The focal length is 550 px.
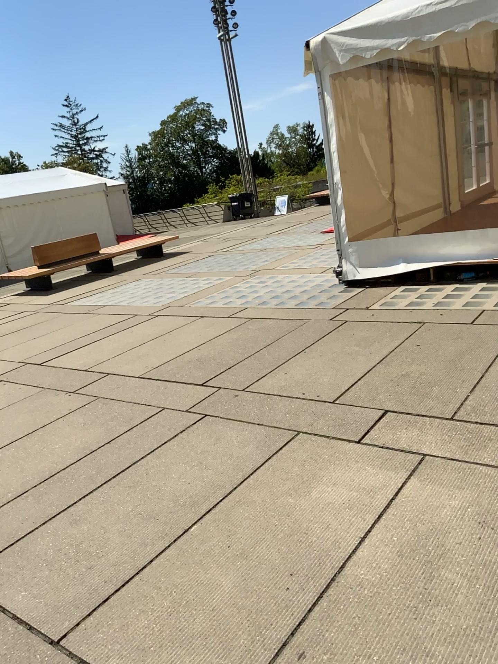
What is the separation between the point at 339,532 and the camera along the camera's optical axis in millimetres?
2332

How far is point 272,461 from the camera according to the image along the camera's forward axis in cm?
299

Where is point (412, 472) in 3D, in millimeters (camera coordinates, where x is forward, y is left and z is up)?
(2680, -800, -716)

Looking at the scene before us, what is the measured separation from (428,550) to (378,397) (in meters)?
1.50

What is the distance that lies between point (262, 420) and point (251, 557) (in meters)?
1.30

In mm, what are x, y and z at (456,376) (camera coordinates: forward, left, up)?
(3682, -1393, -343)

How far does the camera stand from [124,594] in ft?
7.11

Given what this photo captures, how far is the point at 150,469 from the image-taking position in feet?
10.2

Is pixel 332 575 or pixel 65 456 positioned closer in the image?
pixel 332 575

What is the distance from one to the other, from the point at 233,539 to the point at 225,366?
2.31 meters

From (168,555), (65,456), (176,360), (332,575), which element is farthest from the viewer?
(176,360)

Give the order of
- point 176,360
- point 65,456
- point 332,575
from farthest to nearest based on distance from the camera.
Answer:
point 176,360 → point 65,456 → point 332,575

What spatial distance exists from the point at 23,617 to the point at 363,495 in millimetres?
1508

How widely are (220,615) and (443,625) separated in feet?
2.50

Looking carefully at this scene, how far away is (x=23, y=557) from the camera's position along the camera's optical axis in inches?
98.5

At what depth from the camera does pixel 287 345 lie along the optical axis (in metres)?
4.84

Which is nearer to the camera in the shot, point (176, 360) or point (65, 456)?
point (65, 456)

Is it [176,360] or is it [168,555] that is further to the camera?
[176,360]

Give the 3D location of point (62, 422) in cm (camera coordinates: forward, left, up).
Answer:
(397, 133, -71)

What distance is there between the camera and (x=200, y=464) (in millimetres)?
3084

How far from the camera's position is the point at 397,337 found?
459 cm

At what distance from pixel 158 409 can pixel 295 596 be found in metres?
2.14

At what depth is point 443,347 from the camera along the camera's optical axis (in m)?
4.20
